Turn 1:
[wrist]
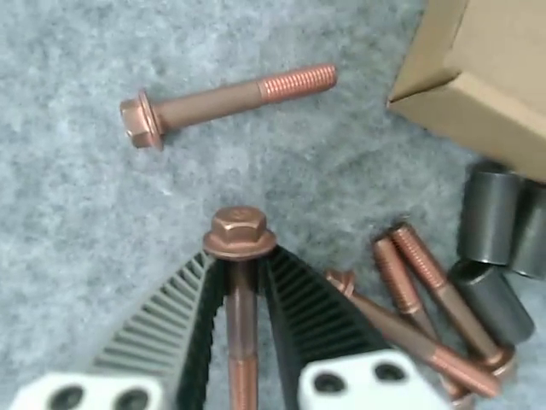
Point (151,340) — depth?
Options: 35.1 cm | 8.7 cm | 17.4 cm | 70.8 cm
8.7 cm
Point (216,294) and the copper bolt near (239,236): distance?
1.8 cm.
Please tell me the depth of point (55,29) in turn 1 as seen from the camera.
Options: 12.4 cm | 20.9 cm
12.4 cm
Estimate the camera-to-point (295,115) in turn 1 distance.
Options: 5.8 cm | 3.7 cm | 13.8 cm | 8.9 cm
13.8 cm
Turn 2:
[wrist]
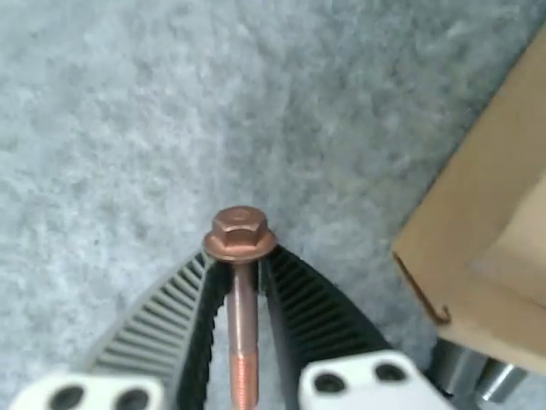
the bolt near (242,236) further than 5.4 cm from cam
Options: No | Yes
Yes
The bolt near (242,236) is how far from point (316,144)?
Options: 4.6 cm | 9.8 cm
4.6 cm
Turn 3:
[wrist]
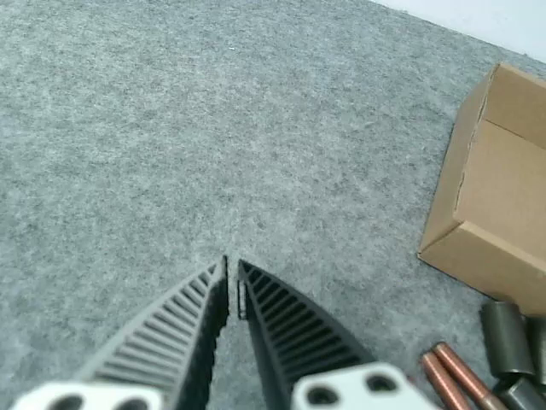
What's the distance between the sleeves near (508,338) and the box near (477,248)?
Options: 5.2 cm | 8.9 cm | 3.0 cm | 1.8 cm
5.2 cm
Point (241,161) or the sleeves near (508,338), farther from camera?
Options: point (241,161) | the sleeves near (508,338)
point (241,161)
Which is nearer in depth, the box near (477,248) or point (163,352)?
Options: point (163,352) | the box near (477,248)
point (163,352)
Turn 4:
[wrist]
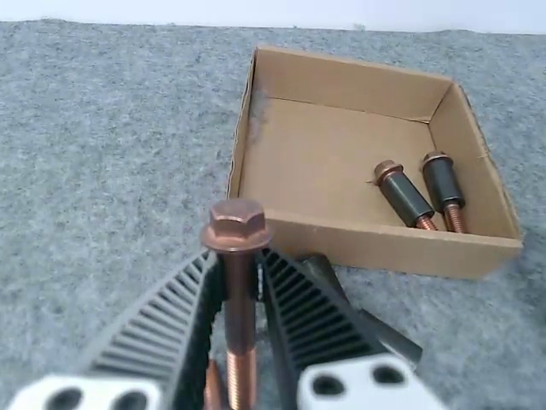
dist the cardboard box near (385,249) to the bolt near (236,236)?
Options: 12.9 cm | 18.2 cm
12.9 cm
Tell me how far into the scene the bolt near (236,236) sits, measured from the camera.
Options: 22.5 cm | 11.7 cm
11.7 cm
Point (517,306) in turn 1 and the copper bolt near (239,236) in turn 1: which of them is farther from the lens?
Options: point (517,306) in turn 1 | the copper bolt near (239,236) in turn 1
point (517,306) in turn 1
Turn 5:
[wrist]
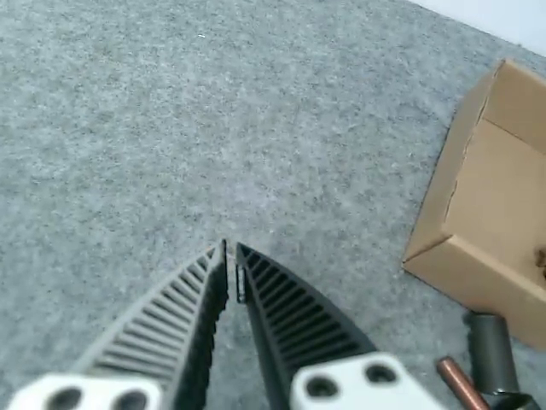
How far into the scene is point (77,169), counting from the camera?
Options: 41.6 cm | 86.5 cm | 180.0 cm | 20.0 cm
20.0 cm
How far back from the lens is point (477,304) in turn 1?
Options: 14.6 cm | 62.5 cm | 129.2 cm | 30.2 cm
14.6 cm
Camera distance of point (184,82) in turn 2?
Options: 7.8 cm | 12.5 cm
12.5 cm
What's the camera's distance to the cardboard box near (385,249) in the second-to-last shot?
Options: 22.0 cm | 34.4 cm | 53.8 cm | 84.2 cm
22.0 cm
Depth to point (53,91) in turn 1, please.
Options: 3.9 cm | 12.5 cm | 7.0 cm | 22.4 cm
12.5 cm
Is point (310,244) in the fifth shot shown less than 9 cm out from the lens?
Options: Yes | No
No
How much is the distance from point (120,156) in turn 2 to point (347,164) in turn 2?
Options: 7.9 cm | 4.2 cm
7.9 cm
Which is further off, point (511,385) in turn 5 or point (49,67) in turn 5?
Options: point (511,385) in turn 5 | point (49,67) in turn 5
point (49,67) in turn 5
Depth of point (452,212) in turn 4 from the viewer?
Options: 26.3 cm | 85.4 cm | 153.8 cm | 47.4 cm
26.3 cm
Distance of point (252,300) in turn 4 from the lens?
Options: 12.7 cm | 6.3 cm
12.7 cm
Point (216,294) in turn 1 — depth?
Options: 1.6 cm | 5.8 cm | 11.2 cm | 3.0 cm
11.2 cm
